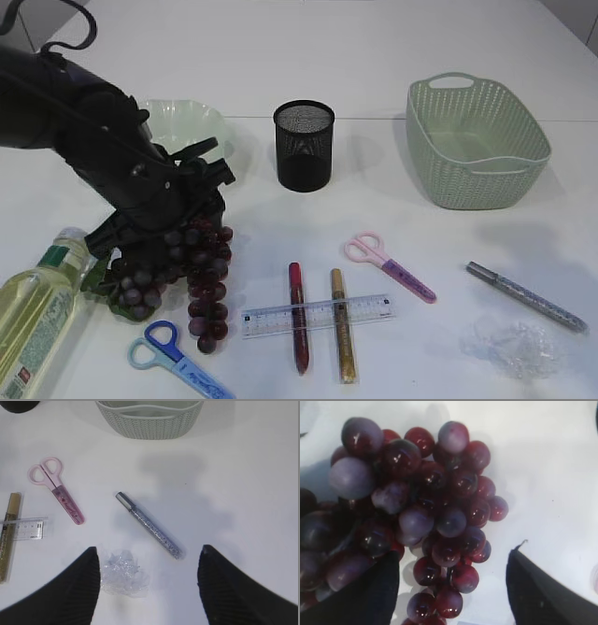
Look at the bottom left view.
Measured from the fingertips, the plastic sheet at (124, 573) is 8.4 in away.
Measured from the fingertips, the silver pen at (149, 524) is 8.0 in away.
